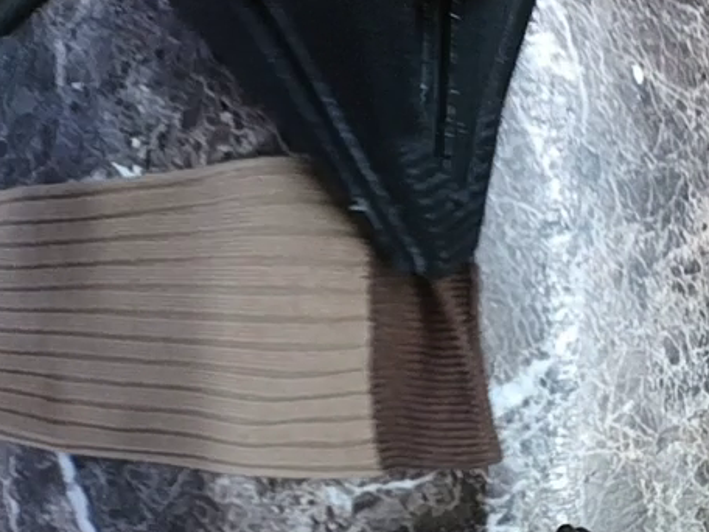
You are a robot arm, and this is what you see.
- Point (235,504) and point (300,36): which of them is farther from the lens? Reply in plain English.
- In terms of distance to the camera, between point (235,504) and point (300,36) the larger belongs to point (235,504).
- Of point (507,83) and point (473,327), which has the smaller depth? Reply in plain English.
- Of point (507,83) and point (473,327), the lower depth value goes to point (507,83).
- i need the depth for point (148,481)
Answer in inches. Reply in plain English.
- The picture puts point (148,481) at a depth of 5.0 inches.
